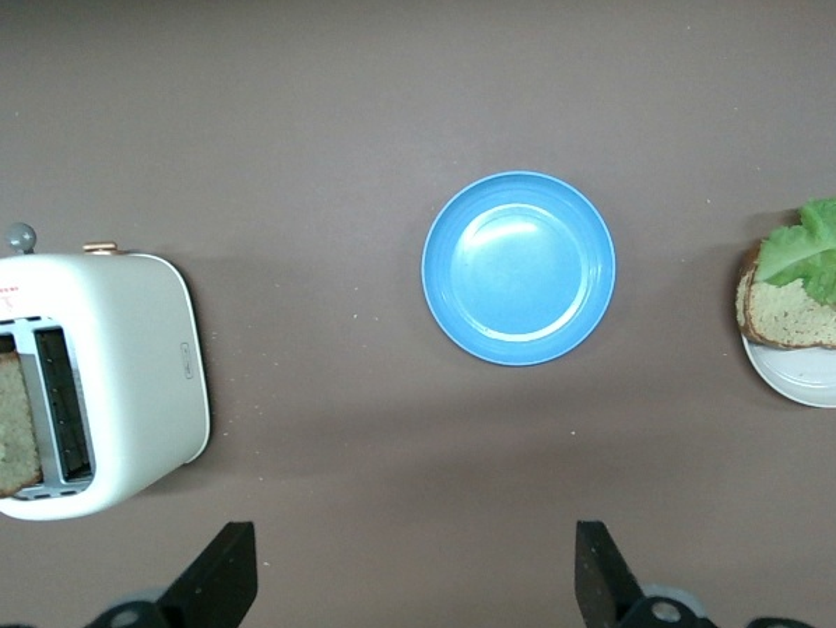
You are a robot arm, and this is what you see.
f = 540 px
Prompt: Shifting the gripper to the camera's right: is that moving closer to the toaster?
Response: No

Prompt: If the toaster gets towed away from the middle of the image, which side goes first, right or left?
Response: Left

